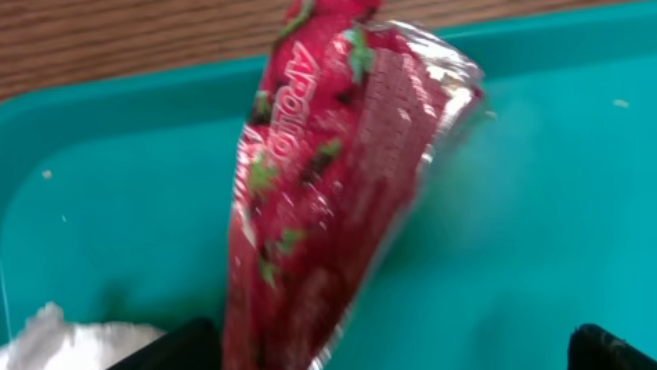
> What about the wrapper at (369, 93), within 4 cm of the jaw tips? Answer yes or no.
no
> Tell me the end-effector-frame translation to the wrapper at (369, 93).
left: 0.6 cm, up: 4.1 cm, forward: 4.7 cm
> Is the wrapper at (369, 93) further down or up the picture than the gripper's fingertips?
up
